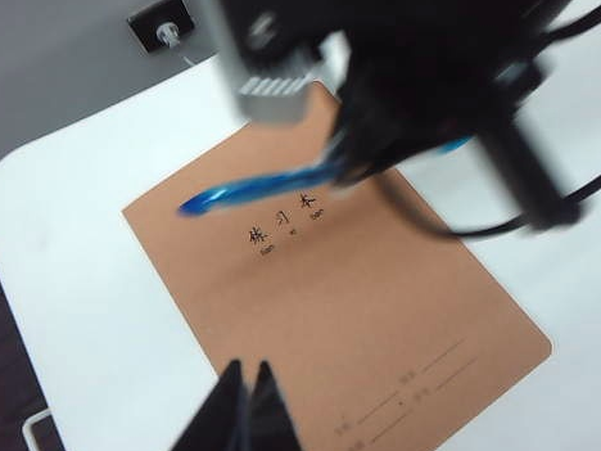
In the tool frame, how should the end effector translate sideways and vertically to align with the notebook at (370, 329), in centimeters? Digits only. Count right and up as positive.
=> (+5.0, -20.3)
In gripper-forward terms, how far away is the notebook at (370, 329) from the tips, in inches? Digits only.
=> 8.2
